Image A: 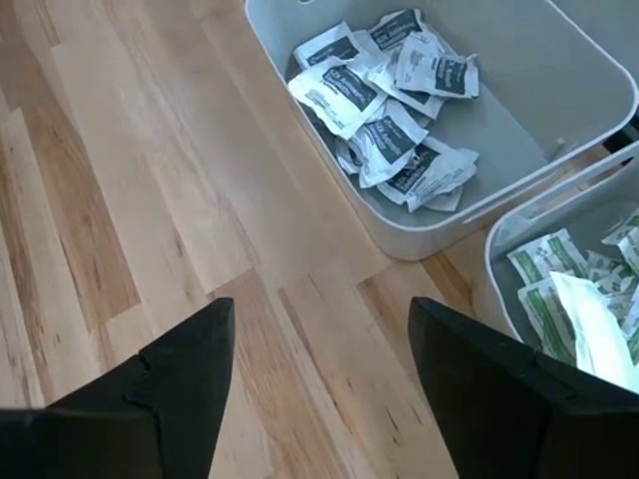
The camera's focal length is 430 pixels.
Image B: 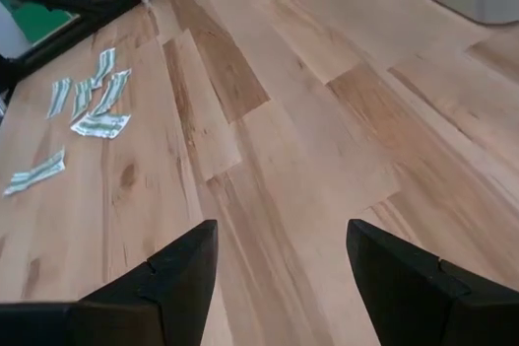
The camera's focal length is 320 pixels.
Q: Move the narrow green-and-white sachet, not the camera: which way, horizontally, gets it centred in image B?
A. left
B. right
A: B. right
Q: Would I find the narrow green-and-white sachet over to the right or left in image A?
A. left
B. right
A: B. right
